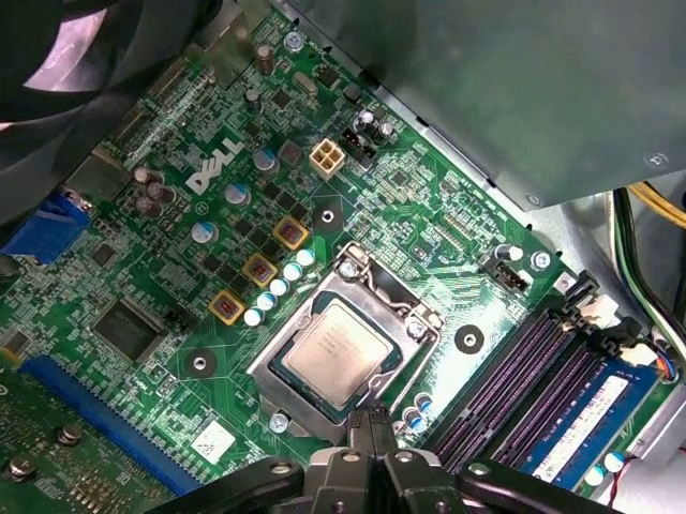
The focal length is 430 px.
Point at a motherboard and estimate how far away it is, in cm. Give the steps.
Location: (292, 262)
Endpoints: (139, 434), (414, 129)
Size in the image = sqrt((414 - 139)^2 + (434 - 129)^2) = 411 px
Actual size ≈ 16.0 cm
Distance from the camera = focal length * actual size / size in the image = 430 * 16.0 / 411 = 16.7 cm
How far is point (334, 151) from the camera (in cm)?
15.8
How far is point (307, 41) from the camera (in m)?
0.169
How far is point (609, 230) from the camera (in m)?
0.169
